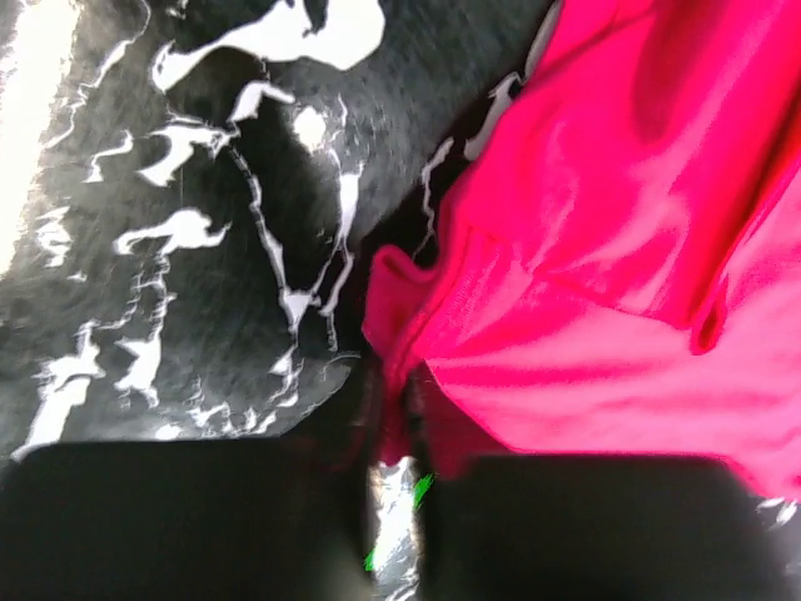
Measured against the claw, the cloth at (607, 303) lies right.
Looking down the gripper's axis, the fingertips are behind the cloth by 0.9 inches.
